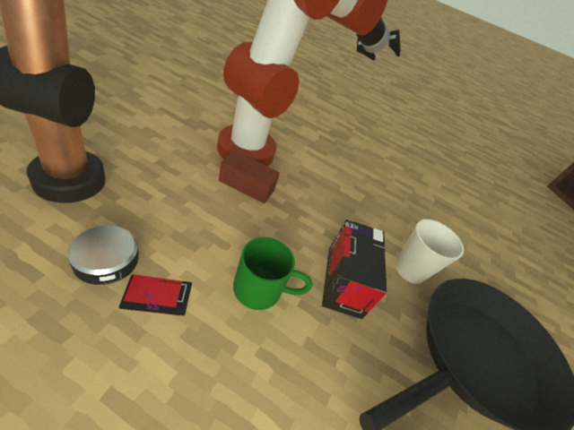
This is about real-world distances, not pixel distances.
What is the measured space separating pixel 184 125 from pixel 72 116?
325 mm

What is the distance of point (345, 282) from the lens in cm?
45.9

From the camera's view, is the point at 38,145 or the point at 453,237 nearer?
the point at 38,145

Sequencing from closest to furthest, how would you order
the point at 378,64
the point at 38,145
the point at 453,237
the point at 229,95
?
the point at 38,145
the point at 453,237
the point at 229,95
the point at 378,64

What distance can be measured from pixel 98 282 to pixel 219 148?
368 millimetres

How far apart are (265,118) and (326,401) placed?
500 mm

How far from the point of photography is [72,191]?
0.501m

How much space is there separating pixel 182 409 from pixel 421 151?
0.905 meters

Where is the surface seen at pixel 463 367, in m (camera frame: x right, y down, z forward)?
(0.273, 0.237, 0.500)

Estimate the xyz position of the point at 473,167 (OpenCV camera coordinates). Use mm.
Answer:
(575, -146, 997)

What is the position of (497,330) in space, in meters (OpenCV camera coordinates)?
(0.372, 0.204, 0.571)

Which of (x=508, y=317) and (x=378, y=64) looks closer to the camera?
(x=508, y=317)

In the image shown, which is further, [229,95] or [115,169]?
[229,95]

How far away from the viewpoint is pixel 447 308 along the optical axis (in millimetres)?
574

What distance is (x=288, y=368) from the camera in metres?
0.432

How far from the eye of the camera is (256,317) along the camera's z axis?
1.542 ft

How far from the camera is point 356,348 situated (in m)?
0.479

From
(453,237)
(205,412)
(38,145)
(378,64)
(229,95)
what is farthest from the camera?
(378,64)

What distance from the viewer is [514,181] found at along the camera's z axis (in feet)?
3.313

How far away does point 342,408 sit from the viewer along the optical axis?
41.7 cm

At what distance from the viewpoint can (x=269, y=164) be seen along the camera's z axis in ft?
2.365

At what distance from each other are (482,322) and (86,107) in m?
0.729

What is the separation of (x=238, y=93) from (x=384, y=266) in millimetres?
416
